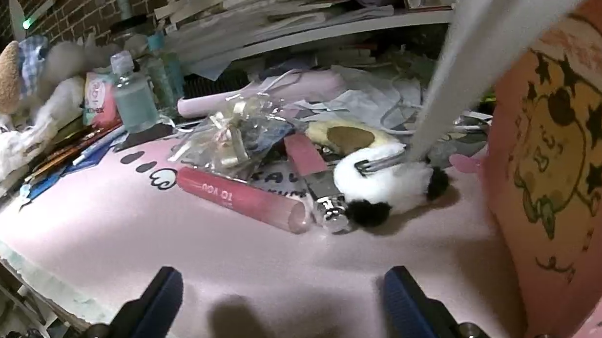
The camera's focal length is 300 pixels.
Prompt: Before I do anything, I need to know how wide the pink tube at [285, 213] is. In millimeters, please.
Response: About 17 mm

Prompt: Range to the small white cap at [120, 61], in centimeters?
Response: About 29.9 cm

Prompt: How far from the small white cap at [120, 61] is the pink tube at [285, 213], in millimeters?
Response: About 294 mm

